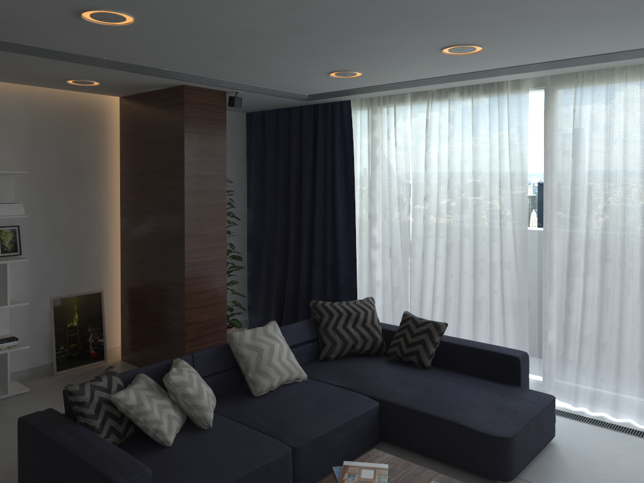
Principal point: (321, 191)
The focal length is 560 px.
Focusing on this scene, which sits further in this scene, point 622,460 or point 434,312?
point 434,312

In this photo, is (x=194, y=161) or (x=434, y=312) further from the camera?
(x=434, y=312)

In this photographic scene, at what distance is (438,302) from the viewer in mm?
5067

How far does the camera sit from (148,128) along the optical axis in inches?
198

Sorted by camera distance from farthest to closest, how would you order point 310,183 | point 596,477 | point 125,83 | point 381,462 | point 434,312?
point 310,183, point 434,312, point 125,83, point 596,477, point 381,462

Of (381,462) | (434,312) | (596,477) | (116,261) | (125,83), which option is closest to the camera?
(381,462)

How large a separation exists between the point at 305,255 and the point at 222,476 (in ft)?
11.0

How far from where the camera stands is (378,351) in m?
4.52

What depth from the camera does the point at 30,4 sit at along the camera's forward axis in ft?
8.47

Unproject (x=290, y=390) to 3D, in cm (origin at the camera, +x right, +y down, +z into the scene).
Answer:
(-21, 134, 374)

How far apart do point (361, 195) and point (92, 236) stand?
103 inches

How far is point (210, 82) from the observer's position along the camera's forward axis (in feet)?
14.8

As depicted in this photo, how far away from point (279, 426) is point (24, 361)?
112 inches

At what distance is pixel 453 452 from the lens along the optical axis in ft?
10.9

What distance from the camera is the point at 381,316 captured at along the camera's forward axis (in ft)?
17.9

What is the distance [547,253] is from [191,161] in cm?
304

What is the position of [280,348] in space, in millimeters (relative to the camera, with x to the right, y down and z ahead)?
(-292, 1096, 3885)

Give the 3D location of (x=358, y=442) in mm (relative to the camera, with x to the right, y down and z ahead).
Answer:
(227, 1547, 3431)

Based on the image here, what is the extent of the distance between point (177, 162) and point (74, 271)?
1506 mm

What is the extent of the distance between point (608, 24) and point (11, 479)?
4180 millimetres

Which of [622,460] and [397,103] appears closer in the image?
[622,460]

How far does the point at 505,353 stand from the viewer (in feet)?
13.1

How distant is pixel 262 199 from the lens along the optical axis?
646cm
